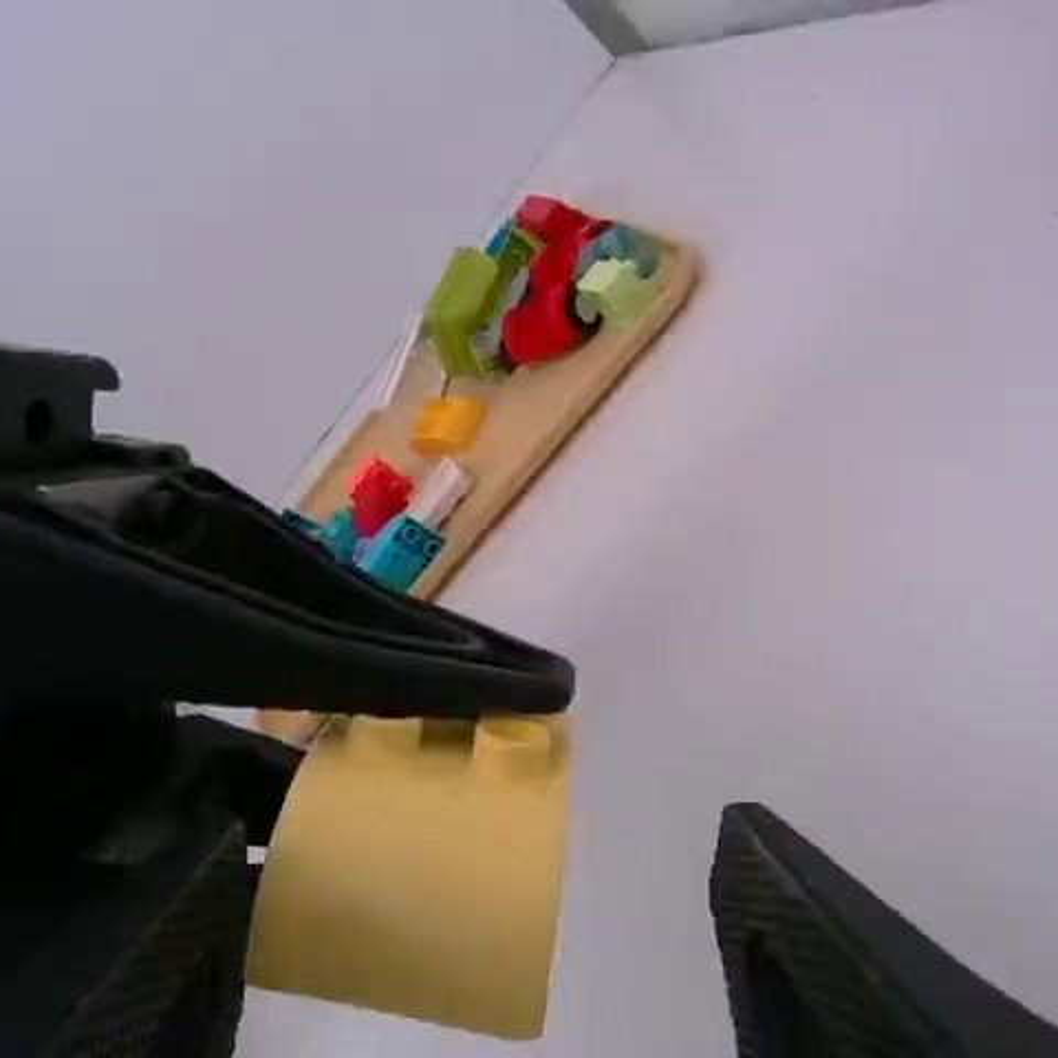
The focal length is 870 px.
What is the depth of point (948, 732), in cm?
22.5
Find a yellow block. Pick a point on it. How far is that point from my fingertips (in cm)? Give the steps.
Where the fingertips would meet: pixel (484, 856), depth ≈ 9.5 cm
Yellow block: pixel (415, 860), depth ≈ 9.7 cm
Forward = object depth − fingertip depth = 9.7 − 9.5 = 0.2 cm
Right of the fingertips ≈ -0.8 cm
Down from the fingertips ≈ 0.1 cm
Straight-line distance = √(forward² + right² + down²) = √(0.2² + (-0.8)² + 0.1²) = 0.8 cm
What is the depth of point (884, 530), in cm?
27.4
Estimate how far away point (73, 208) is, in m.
0.687
